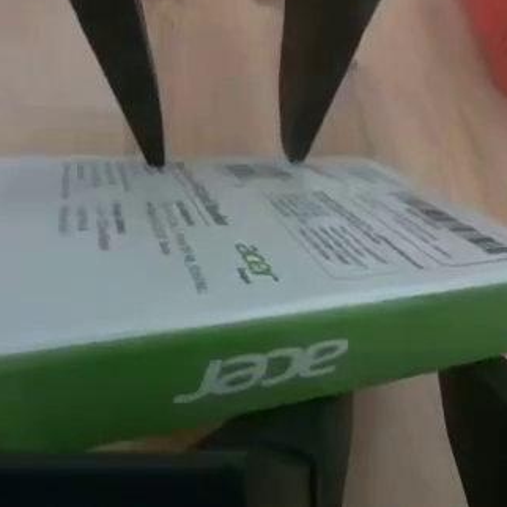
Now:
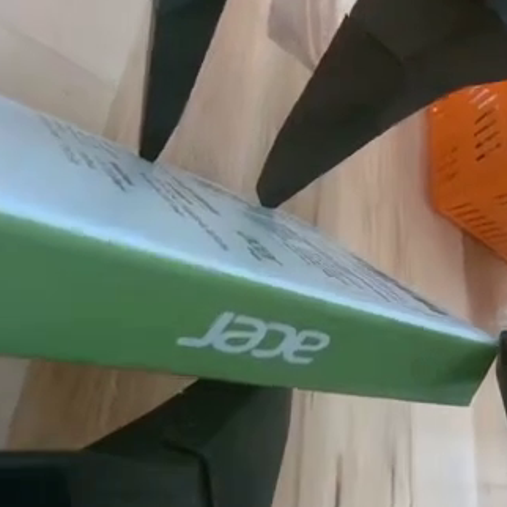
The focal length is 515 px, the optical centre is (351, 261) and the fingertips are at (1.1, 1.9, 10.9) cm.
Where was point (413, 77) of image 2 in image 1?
out of view
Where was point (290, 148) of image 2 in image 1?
[291, 89]
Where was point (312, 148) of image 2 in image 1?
[307, 73]
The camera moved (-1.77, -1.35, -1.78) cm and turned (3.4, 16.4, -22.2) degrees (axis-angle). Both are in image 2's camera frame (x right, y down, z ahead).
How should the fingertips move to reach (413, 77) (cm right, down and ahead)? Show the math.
Same point in image 1: out of view, so can't triangulate
Depth ≈ 11.8 cm
Right of the camera = (x - centre x) × depth / focal length = (413 - 351) × 11.8 / 515 = 1.4 cm
Down from the camera = (y - centre y) × depth / focal length = (77 - 261) × 11.8 / 515 = -4.2 cm
From the fingertips = (right, down, depth) - fingertips = (1.4, -4.2, 11.8) - (1.1, 1.9, 10.9) = (0.3, -6.1, 0.9) cm
Would the fingertips close on that exact spot? no
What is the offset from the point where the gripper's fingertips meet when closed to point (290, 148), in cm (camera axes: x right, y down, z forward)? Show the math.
Same point in image 1: (291, 89)
Lens distortion: small
With the camera's turn undone = (291, 89) rotated by (-3.4, -16.4, 22.2) degrees = (208, 74)
Shift in x = 208 - 290 = -82 px
Pixels from centre = 208 - 351 = -143 px
Depth = (focal length × move right - pixels from centre × move ahead) / shift = (515 × (-1.77) - (-143) × (-1.78)) / (-82) = (-911.55 - 254.54) / (-82) = -1166.09 / (-82) = 14.2 cm
Right of the camera = (x - centre x) × depth / focal length = (290 - 351) × 14.2 / 515 = -1.7 cm
Down from the camera = (y - centre y) × depth / focal length = (148 - 261) × 14.2 / 515 = -3.1 cm
From the fingertips = (right, down, depth) - fingertips = (-1.7, -3.1, 14.2) - (1.1, 1.9, 10.9) = (-2.8, -5.0, 3.3) cm
Would the fingertips close on that exact spot? no
